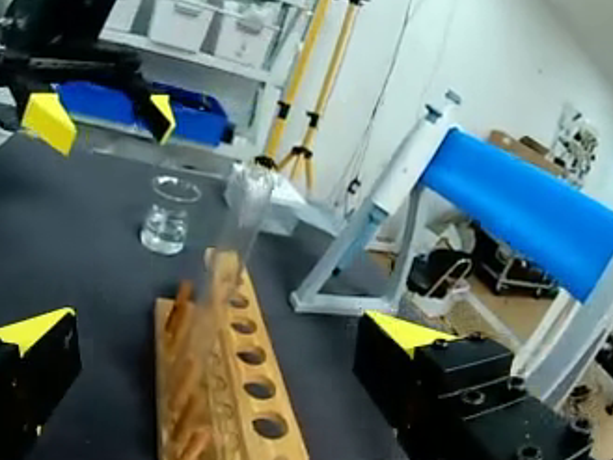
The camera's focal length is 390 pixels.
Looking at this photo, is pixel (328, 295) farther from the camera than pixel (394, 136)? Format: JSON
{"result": false}

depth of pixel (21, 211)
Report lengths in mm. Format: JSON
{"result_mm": 410}

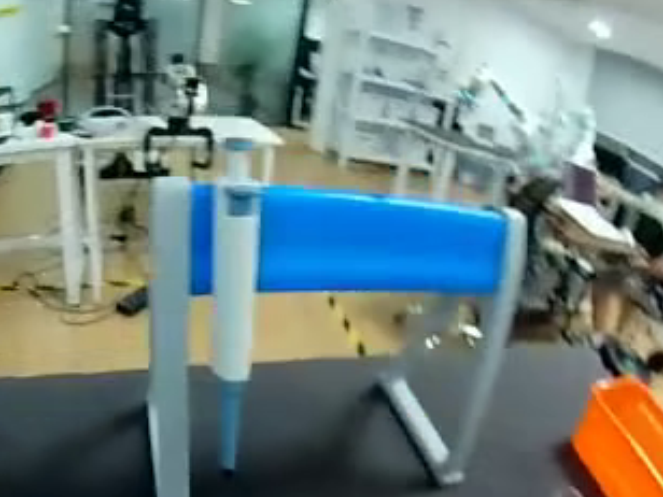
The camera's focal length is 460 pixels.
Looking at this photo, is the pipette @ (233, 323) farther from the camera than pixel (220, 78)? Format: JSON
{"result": false}

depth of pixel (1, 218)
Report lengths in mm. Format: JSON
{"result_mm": 2410}

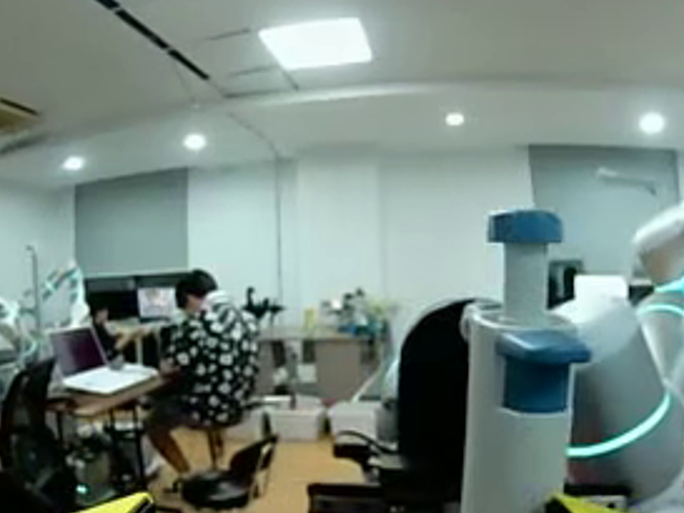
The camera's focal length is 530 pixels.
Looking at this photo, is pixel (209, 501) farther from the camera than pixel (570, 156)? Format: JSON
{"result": false}

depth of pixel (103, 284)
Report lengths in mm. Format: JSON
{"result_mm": 5828}

